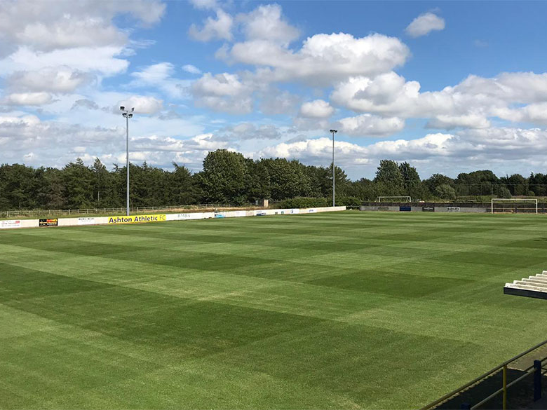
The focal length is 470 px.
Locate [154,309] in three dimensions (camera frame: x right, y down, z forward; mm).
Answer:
(-4473, 3943, 17960)

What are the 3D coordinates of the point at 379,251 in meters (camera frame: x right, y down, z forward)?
(7.54, 3.29, 33.16)

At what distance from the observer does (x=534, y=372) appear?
10.5m

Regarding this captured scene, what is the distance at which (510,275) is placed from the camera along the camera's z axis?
77.1 feet

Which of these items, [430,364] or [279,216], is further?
[279,216]

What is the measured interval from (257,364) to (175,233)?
126 feet

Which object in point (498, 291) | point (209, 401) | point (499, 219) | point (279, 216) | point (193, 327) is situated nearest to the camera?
point (209, 401)

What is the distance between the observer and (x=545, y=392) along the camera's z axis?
9.95 meters

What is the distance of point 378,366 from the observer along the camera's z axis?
38.6 ft

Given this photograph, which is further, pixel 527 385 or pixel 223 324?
pixel 223 324

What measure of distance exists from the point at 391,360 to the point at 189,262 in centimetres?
1897

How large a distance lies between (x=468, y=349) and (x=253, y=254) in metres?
20.4

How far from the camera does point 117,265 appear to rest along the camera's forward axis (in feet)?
92.5

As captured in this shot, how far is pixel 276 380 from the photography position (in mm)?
11028

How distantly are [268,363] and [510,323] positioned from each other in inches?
338

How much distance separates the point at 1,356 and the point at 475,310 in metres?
15.3

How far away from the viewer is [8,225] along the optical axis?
56327 mm

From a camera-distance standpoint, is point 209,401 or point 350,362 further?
point 350,362

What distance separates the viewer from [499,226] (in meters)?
52.6

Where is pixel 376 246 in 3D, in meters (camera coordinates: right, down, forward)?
(7.96, 3.19, 35.96)

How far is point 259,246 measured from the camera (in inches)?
1446

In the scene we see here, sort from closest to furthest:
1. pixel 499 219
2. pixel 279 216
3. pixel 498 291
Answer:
pixel 498 291 → pixel 499 219 → pixel 279 216

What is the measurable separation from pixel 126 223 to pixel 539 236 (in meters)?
49.2
